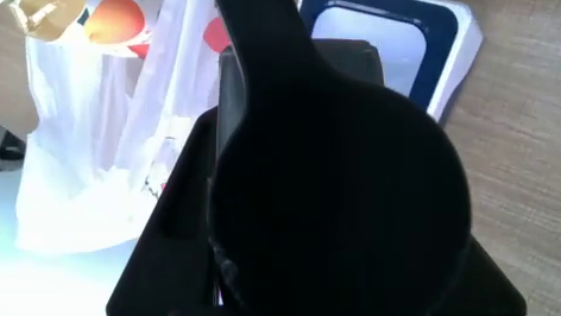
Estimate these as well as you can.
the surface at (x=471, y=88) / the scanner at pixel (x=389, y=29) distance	7.4 centimeters
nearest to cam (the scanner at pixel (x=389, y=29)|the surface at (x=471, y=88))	the scanner at pixel (x=389, y=29)
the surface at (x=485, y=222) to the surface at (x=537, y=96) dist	7.2 centimeters
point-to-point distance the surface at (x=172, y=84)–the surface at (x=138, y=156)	4.9 centimeters
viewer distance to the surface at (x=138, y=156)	23.2 centimeters
